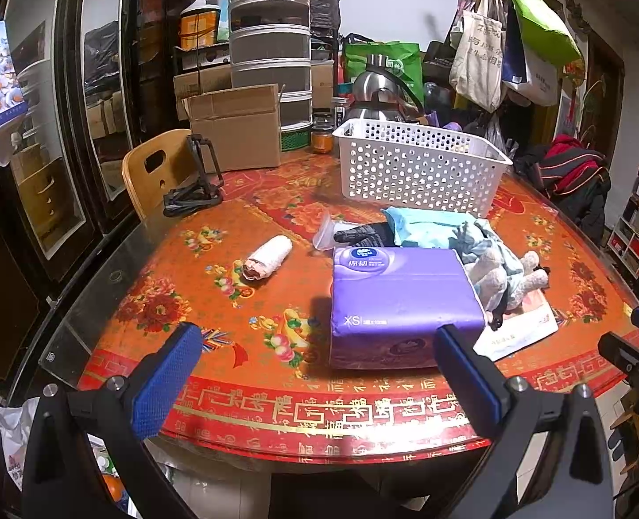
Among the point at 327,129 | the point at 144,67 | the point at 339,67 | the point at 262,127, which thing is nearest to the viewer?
the point at 262,127

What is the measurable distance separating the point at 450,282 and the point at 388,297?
5.7 cm

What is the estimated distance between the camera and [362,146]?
0.390 meters

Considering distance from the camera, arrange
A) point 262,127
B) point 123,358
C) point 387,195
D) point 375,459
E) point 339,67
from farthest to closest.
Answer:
point 339,67 > point 262,127 > point 387,195 > point 123,358 > point 375,459

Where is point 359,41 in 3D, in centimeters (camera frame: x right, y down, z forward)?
(21.9, -116.7, 110.7)

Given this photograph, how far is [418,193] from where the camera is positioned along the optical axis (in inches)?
16.30

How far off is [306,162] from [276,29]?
38.1 centimetres

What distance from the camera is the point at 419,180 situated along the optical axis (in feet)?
1.297

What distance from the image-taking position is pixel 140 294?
11.43 inches

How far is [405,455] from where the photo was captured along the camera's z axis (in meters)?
0.162

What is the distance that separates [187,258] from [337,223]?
0.219 meters

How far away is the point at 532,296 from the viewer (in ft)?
0.827

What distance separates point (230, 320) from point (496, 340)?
27.0 centimetres

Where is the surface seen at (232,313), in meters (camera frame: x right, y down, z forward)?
(-0.092, 0.058, 0.276)

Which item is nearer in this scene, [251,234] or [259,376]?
[259,376]

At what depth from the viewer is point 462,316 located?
0.578 ft

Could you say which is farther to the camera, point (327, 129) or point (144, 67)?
point (144, 67)

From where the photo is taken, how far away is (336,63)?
0.991m

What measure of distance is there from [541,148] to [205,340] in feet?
4.148

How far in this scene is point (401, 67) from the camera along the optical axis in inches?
38.99

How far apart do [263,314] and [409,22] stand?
174.8cm

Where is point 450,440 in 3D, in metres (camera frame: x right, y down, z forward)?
(0.105, 0.147, 0.165)

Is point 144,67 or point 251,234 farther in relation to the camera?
point 144,67
